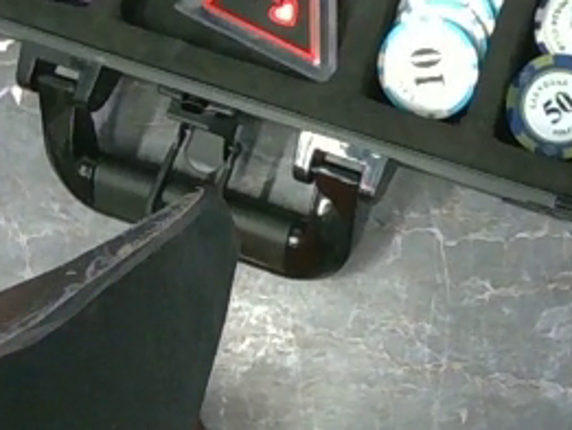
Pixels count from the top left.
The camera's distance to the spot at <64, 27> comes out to 39.4cm.
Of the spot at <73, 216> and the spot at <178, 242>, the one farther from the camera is the spot at <73, 216>.
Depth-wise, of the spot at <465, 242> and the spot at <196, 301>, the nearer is the spot at <196, 301>.
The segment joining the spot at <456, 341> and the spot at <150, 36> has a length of 17.1cm.
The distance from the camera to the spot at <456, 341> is 38.6cm.
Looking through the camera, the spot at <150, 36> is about 38.3cm away.
